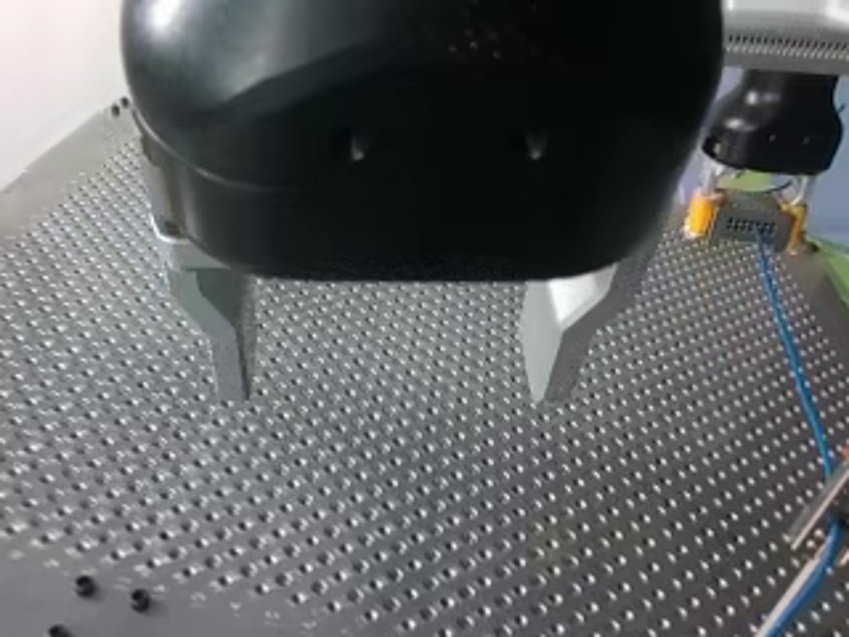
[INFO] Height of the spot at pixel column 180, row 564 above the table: 0 cm
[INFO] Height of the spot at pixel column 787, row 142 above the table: 22 cm
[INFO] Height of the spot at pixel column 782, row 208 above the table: 18 cm
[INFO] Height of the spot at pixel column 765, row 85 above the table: 25 cm
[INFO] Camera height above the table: 36 cm
